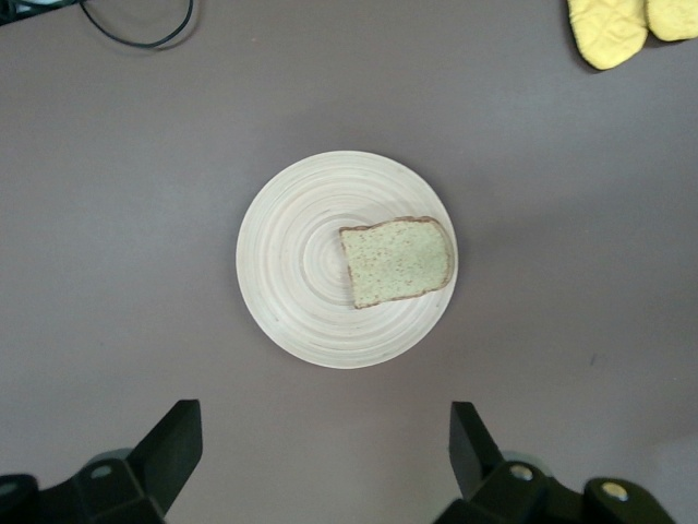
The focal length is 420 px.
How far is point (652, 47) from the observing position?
0.578 m

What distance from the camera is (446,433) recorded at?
2.198 ft

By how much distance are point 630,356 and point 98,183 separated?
2.742 feet

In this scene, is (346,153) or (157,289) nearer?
(346,153)

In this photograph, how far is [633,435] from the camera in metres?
0.677

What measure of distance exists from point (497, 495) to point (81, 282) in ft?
2.212

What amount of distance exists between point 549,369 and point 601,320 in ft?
0.357

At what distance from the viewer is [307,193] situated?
1.899ft

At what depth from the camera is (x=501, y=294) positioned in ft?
2.079

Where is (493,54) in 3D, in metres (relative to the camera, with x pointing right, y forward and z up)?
(0.193, 0.575, 0.291)

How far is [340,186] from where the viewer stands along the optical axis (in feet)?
1.894

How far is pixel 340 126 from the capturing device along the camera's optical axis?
589 mm

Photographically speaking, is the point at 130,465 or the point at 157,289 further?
the point at 157,289

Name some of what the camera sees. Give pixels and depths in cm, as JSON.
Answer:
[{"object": "toast", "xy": [398, 262], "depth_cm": 58.0}, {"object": "plate", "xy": [295, 262], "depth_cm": 60.7}]

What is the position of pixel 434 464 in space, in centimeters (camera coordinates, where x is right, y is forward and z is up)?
(13.2, 67.8, -31.9)

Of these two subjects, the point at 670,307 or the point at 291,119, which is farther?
the point at 670,307

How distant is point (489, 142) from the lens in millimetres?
596

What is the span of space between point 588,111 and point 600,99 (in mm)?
23
